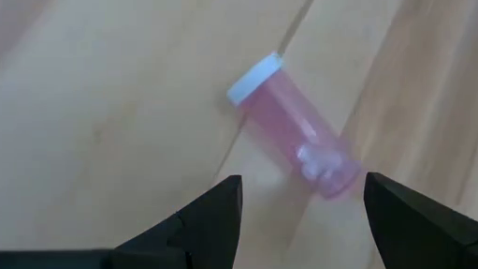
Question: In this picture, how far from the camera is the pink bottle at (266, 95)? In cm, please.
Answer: The pink bottle at (266, 95) sits about 13.4 centimetres away.

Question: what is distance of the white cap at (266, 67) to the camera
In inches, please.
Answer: Depth: 5.0 inches.

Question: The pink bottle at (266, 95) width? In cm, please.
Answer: It's about 2.6 centimetres across.

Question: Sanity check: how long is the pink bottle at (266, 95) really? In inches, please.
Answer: 2.7 inches or so.

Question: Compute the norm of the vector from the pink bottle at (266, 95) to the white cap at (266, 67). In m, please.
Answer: Around 0.012 metres, point to point.

